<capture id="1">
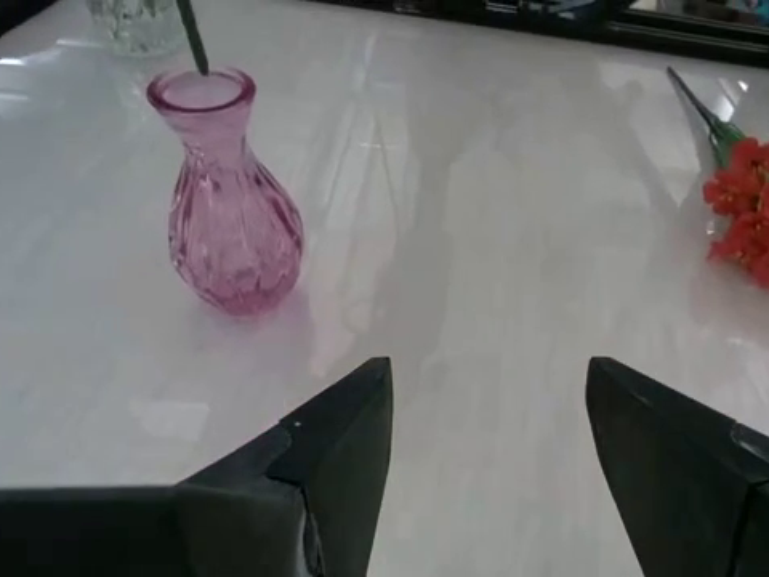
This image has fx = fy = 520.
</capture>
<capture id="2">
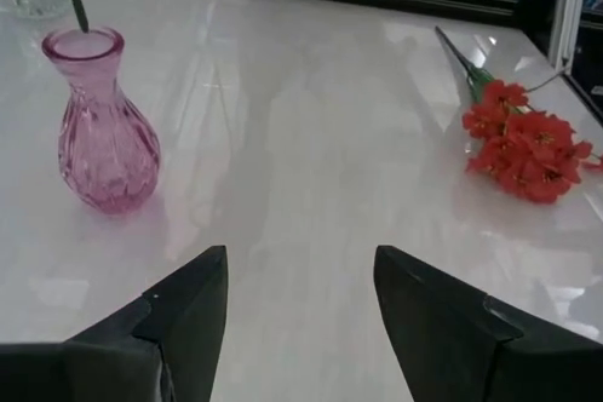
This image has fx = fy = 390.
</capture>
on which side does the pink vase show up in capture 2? left
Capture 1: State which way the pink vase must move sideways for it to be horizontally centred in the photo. right
